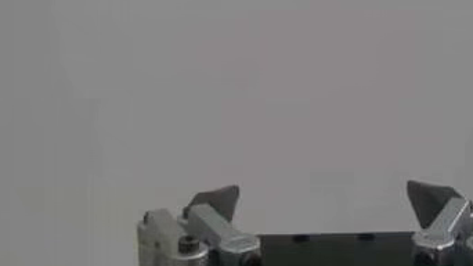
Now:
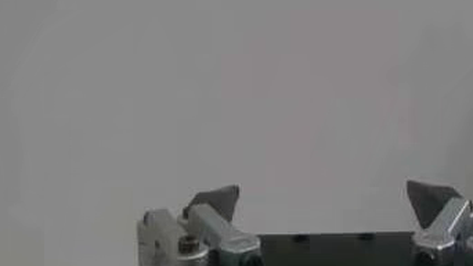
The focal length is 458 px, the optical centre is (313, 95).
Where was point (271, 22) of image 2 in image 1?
[344, 135]
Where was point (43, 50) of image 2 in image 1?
[114, 193]
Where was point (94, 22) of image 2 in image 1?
[162, 158]
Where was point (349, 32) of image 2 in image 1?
[430, 134]
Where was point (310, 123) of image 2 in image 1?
hidden
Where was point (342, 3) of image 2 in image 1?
[419, 103]
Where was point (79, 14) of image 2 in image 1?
[147, 151]
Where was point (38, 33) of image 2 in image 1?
[108, 176]
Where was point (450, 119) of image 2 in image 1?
out of view
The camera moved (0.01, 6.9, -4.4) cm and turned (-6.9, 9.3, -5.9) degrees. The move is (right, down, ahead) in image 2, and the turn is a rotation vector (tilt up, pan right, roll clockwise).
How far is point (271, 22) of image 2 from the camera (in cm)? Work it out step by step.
In image 1: (344, 135)
Lens distortion: small
Without the rotation = (344, 135) rotated by (6.9, -9.3, 5.9) degrees = (268, 79)
Disparity in y = 79 - 22 = 57 px
Pixels from centre = 79 - 95 = -16 px
Depth = (focal length · move down - pixels from centre · move ahead) / disparity = (458 · 6.9 - (-16) · (-4.4)) / 57 = (3160.2 - 70.4) / 57 = 3089.8 / 57 = 54.2 cm
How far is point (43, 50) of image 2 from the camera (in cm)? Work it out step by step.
In image 1: (114, 193)
Lens distortion: small
Without the rotation = (114, 193) rotated by (6.9, -9.3, 5.9) degrees = (15, 116)
Disparity in y = 116 - 50 = 66 px
Pixels from centre = 116 - 95 = 21 px
Depth = (focal length · move down - pixels from centre · move ahead) / disparity = (458 · 6.9 - 21 · (-4.4)) / 66 = (3160.2 - (-92.4)) / 66 = 3252.6 / 66 = 49.3 cm
